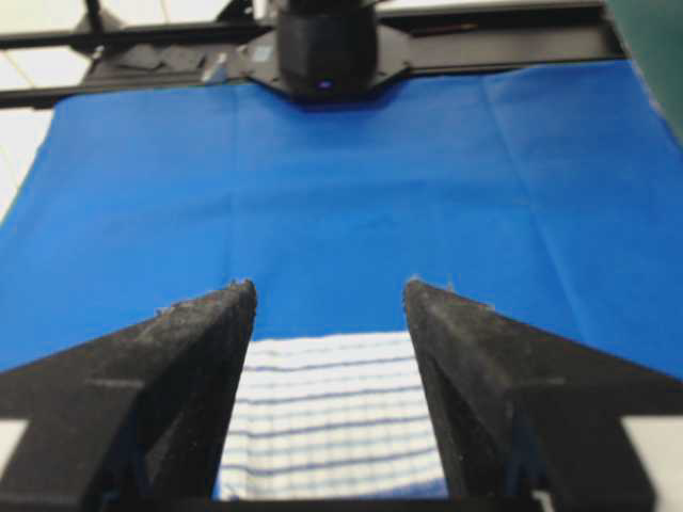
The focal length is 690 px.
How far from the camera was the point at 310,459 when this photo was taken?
1.477 ft

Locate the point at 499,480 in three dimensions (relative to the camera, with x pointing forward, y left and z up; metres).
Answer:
(0.115, -0.027, -0.036)

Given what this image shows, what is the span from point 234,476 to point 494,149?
0.43 m

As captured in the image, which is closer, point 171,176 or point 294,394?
point 294,394

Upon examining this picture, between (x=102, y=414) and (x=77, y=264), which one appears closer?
(x=102, y=414)

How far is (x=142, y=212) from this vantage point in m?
0.65

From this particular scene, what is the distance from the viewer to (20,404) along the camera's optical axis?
0.271 feet

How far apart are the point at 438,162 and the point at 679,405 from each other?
2.046 feet

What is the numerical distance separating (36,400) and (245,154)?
2.130 feet

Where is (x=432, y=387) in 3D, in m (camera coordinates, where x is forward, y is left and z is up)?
(0.139, -0.019, -0.024)

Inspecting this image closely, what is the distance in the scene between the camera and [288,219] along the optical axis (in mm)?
639

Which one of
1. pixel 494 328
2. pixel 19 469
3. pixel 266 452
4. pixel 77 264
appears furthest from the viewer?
pixel 77 264

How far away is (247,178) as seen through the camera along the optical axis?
0.69 metres

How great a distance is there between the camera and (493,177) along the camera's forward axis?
2.204 feet

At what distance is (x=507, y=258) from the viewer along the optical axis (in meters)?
0.59

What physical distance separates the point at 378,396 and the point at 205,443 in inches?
14.58

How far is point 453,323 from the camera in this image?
0.12 metres

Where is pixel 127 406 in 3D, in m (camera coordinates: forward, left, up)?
(0.084, 0.025, -0.017)

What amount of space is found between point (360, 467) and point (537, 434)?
375 mm

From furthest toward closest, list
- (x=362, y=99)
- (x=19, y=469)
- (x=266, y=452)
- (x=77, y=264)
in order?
1. (x=362, y=99)
2. (x=77, y=264)
3. (x=266, y=452)
4. (x=19, y=469)

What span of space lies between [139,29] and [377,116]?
1.213ft

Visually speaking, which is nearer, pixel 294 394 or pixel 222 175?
pixel 294 394

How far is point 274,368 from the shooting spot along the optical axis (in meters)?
0.51
